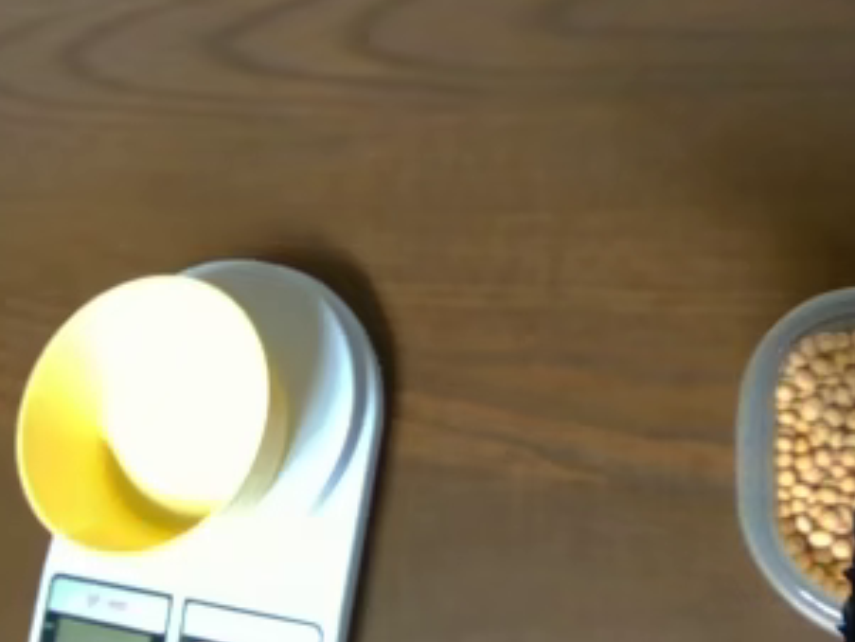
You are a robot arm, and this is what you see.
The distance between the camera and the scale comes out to four hundred five millimetres.
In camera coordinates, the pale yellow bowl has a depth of four hundred twenty-seven millimetres.
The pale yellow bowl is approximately one hundred fifteen millimetres in width.
